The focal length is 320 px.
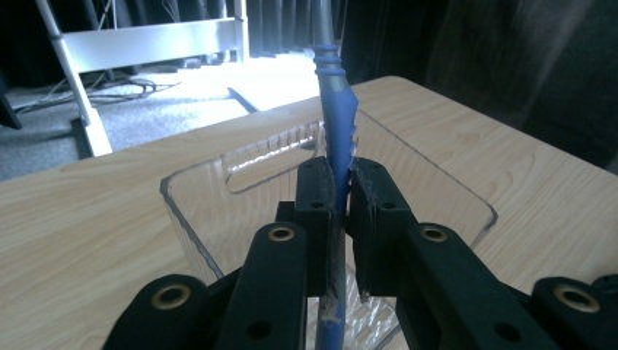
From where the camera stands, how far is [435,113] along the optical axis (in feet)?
1.438

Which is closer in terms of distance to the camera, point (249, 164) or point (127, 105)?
point (249, 164)

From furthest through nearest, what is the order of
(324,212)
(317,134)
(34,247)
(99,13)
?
1. (99,13)
2. (34,247)
3. (317,134)
4. (324,212)

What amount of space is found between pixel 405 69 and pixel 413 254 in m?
1.596

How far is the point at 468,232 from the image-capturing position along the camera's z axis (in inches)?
5.57

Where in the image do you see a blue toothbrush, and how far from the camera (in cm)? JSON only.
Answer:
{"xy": [337, 115], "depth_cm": 9.3}

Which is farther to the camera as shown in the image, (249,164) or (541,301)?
(249,164)

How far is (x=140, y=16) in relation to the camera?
5.245 feet

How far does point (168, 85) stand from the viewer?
1710 millimetres

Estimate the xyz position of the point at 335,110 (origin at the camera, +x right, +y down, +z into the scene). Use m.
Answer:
(0.008, -0.019, 0.092)

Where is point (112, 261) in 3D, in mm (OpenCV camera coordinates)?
(-136, 60, 218)

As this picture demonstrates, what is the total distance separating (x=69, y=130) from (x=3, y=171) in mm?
284

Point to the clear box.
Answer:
[217,197]

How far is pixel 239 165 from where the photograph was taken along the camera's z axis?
0.140m

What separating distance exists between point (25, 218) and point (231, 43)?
4.854 feet

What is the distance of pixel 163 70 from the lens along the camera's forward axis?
1851 millimetres

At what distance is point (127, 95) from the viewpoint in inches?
62.34

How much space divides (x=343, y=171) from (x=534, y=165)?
355 millimetres

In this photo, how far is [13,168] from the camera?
1.108m
